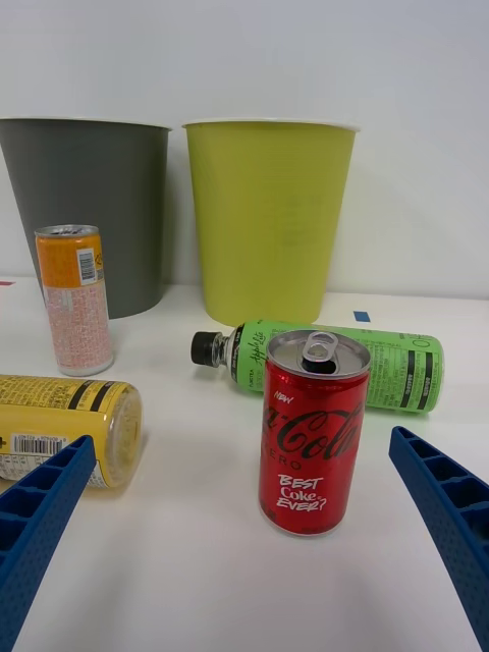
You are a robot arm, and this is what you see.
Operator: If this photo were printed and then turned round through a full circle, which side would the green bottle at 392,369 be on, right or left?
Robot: right
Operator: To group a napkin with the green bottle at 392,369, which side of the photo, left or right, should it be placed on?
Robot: right
